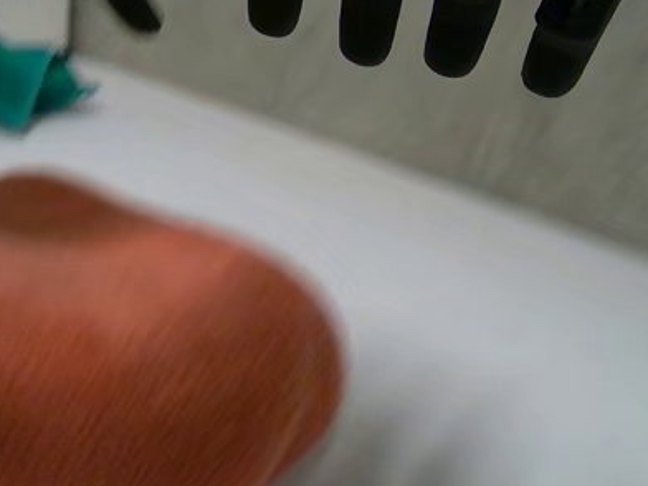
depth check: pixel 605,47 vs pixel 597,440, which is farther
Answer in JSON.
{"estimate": "pixel 605,47"}
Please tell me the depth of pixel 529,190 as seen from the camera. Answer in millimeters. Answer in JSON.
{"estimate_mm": 614}
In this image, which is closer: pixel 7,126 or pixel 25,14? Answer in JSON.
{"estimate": "pixel 7,126"}
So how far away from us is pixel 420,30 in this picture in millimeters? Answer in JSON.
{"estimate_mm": 632}
